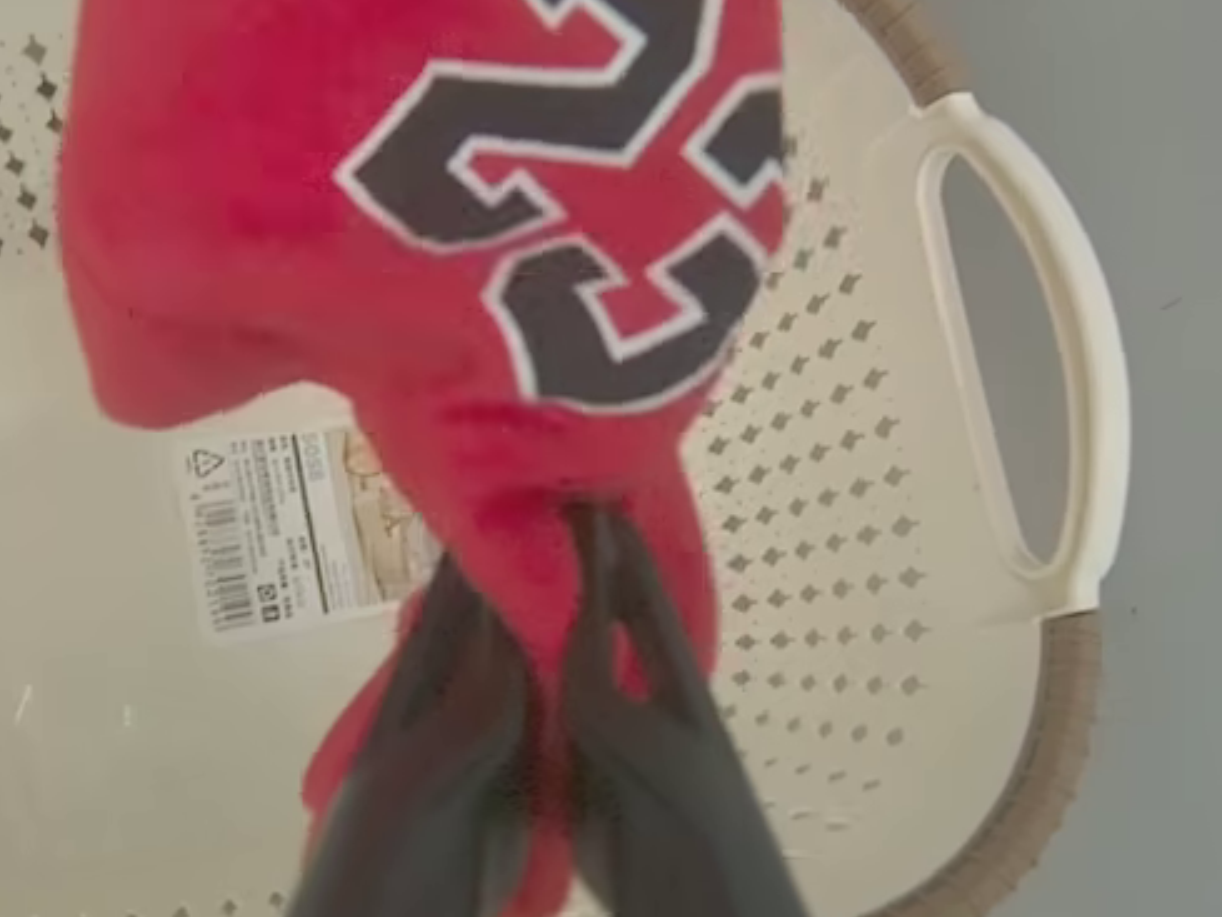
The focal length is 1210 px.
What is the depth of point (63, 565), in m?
0.345
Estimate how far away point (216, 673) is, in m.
0.349
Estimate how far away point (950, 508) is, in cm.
28.3
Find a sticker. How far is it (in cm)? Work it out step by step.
Location: (313, 550)
Opposite edges: (293, 432), (326, 619)
Apparent size = √((326 - 293)² + (619 - 432)²) = 190 px
Real size ≈ 5.7 cm
Depth = focal length · real size / apparent size = 1210 · 5.7 / 190 = 36.3 cm
